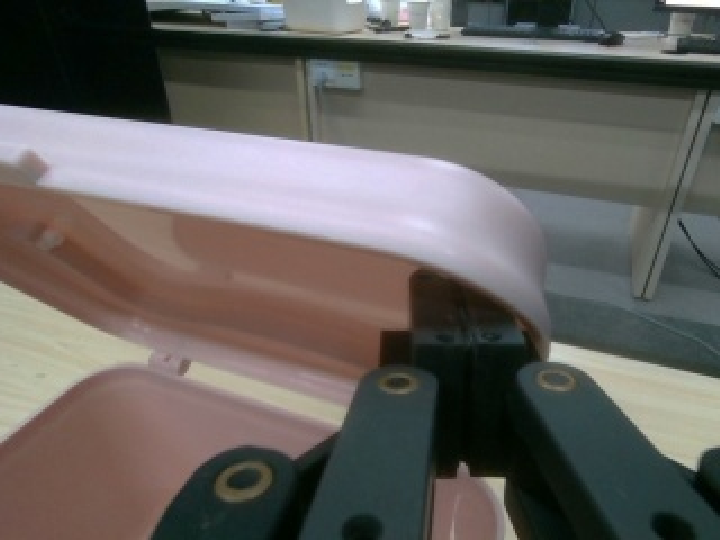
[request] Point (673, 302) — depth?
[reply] about 1.50 m
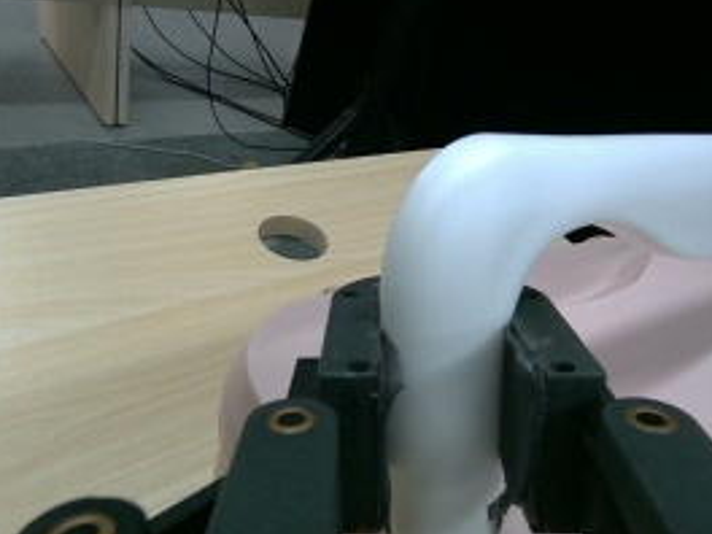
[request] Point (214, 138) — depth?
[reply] about 1.71 m
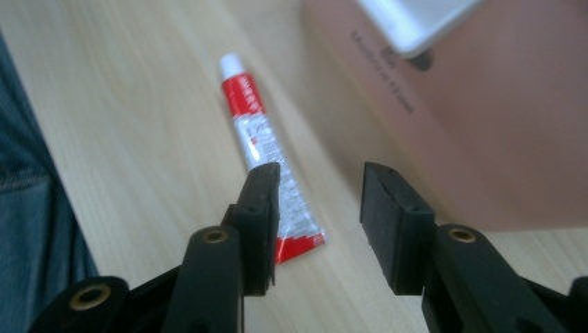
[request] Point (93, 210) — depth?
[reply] about 0.18 m
